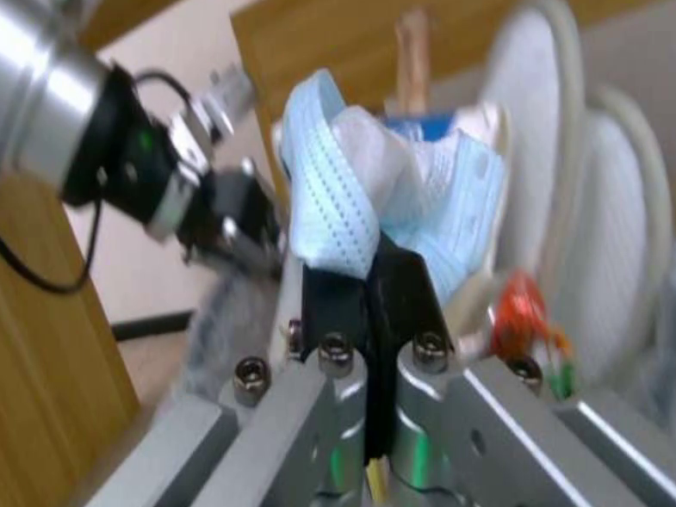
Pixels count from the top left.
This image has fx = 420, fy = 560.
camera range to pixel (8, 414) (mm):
666
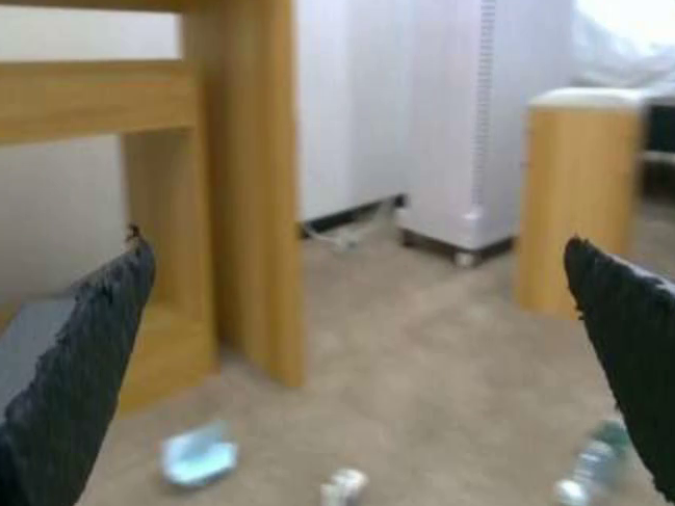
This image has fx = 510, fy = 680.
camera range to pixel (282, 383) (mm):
1014
